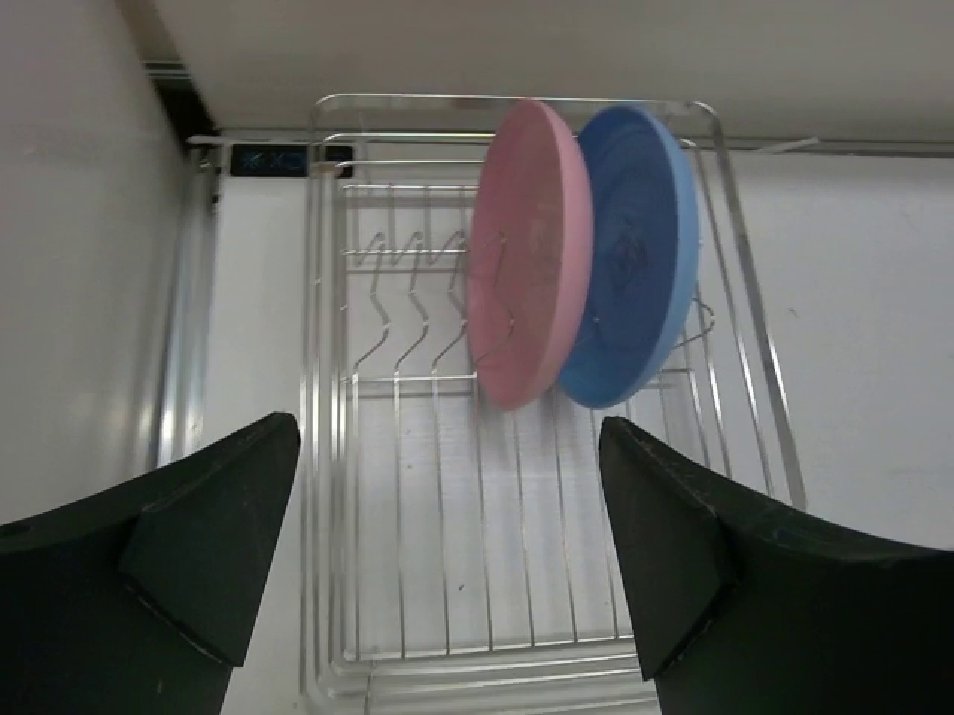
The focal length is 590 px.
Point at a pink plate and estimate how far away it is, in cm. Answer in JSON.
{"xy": [531, 230], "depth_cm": 37.7}
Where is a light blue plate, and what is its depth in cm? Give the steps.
Location: (641, 175)
Endpoints: (622, 399), (645, 112)
Span in the image = √((645 − 622)² + (399 − 112)²) = 288 px
Actual span ≈ 16.7 cm
Distance from the camera = focal length × actual span ÷ span in the image = 590 × 16.7 ÷ 288 = 34.2 cm
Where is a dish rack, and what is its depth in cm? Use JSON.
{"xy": [462, 589], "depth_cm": 42.9}
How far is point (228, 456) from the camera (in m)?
0.111
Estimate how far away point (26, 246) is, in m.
0.298
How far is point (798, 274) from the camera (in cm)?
53.6
